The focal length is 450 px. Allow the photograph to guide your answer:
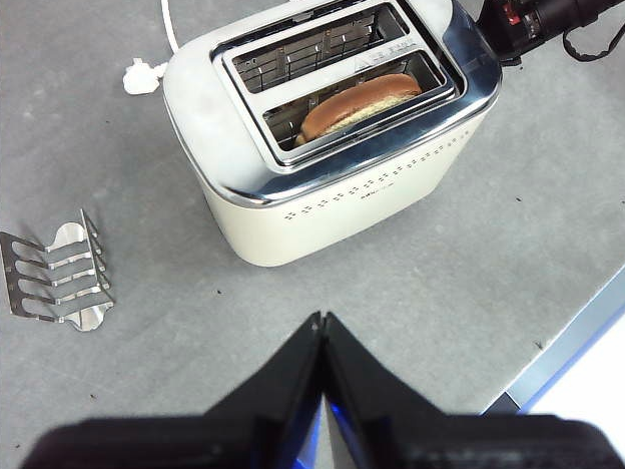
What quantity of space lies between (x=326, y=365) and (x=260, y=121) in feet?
0.809

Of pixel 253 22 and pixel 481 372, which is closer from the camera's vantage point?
pixel 253 22

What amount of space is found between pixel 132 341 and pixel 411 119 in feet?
1.088

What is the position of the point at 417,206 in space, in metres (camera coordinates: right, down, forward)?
(0.118, -0.031, 0.510)

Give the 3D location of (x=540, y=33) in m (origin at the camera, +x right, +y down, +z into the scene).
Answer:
(0.186, -0.164, 0.369)

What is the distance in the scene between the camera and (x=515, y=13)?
366mm

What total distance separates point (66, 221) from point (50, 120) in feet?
0.423

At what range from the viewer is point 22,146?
0.514 m

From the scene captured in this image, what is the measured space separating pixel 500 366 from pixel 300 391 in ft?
1.403

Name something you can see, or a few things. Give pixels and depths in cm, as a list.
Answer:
- toaster (335, 199): 35.2 cm

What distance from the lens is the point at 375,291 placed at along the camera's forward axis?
476 millimetres

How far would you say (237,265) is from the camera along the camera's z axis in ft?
1.571

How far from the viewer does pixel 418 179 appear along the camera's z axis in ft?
1.375

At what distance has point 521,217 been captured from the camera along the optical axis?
512 millimetres

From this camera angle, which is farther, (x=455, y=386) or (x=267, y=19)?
(x=455, y=386)

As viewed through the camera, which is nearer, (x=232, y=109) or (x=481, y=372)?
(x=232, y=109)

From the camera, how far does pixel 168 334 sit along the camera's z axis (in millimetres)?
452

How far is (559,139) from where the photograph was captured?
0.549 m
